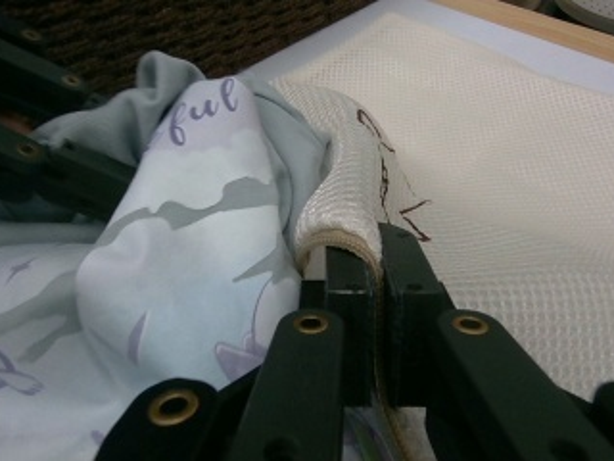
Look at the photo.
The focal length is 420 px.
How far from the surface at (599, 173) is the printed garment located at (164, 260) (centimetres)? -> around 23.6 cm
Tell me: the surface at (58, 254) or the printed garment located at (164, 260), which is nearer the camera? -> the printed garment located at (164, 260)
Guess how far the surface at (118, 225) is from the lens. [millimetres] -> around 105 mm
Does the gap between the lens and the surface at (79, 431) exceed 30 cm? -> no
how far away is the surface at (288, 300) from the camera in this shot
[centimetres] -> around 9.0 cm
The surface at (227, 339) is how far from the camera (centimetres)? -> around 9.0 cm
